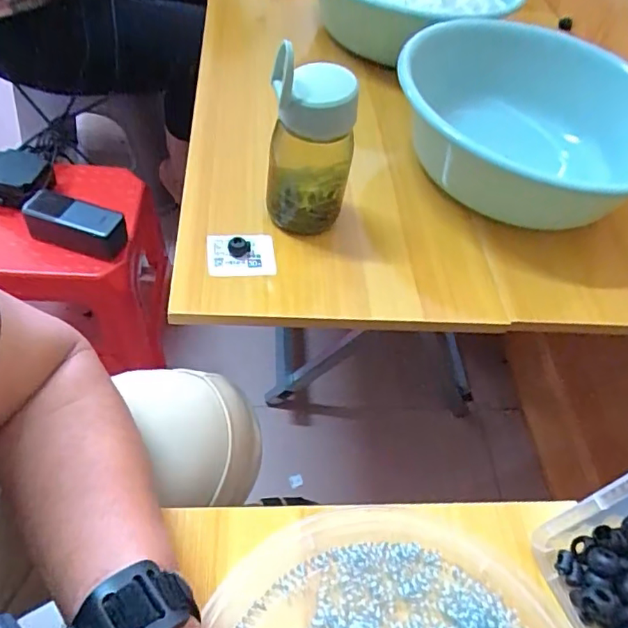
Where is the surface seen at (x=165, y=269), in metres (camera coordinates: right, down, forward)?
(-0.284, -0.084, 1.024)

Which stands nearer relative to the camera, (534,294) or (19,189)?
(534,294)

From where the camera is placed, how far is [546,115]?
2.122 feet

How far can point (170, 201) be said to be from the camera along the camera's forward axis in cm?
112.3

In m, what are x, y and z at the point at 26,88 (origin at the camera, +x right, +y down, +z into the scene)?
(-0.453, -0.355, 0.843)

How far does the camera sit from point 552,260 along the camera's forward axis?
0.619m

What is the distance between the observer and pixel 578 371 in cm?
91.8

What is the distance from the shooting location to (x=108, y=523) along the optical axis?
0.267 meters

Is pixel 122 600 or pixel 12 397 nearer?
pixel 122 600

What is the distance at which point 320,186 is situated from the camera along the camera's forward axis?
478mm

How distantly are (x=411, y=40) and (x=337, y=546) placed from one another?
20.73 inches

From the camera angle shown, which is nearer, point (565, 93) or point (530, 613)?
point (530, 613)

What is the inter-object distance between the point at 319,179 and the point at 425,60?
10.16 inches

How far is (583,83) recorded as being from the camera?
23.51 inches

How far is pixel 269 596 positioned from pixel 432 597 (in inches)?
3.86

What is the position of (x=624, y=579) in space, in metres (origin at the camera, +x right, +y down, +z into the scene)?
(0.189, 0.162, 0.326)

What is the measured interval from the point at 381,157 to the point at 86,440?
2.023 ft

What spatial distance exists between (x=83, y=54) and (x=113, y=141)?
17.13 inches

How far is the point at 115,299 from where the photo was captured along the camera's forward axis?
2.564 feet

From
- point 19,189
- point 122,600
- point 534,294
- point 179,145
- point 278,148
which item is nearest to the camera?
point 122,600

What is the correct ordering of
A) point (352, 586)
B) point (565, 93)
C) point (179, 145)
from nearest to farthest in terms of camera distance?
1. point (352, 586)
2. point (565, 93)
3. point (179, 145)

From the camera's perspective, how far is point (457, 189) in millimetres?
587

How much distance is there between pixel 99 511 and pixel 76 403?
6.5cm
